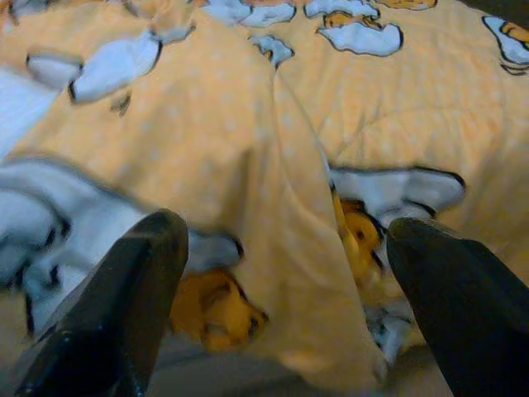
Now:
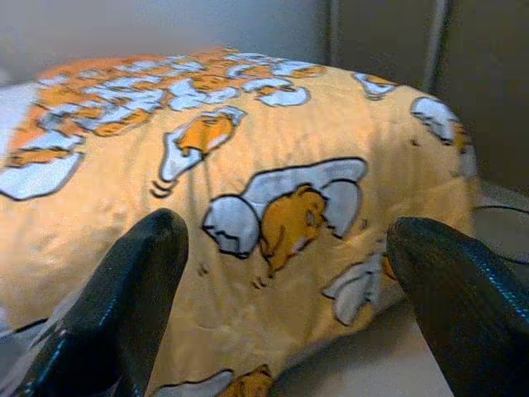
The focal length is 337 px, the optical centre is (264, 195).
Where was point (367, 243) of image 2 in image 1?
hidden
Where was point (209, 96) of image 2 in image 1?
[252, 12]
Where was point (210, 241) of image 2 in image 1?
hidden
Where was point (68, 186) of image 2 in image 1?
out of view
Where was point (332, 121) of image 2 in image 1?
[429, 99]
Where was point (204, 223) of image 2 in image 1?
hidden
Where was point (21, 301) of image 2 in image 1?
out of view
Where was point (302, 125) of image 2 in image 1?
[378, 95]
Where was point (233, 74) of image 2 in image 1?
out of view
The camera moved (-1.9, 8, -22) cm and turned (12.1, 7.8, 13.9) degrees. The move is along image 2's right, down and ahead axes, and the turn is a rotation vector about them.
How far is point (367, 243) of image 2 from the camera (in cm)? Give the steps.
In image 1: hidden, so can't triangulate
Depth by eye ≈ 65.5 cm
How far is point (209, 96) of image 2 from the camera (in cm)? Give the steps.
In image 1: (252, 12)
Lens distortion: small
With the camera's turn undone = (252, 12) rotated by (-12.1, -7.8, -13.9) degrees = (176, 105)
Parallax in x = 176 - 209 = -33 px
Pixels from centre = 176 - 264 = -88 px
Depth = (focal length × move right - pixels from centre × move ahead) / parallax = (337 × (-1.9) - (-88) × (-22)) / (-33) = (-640.3 - 1936) / (-33) = -2576.3 / (-33) = 78.1 cm
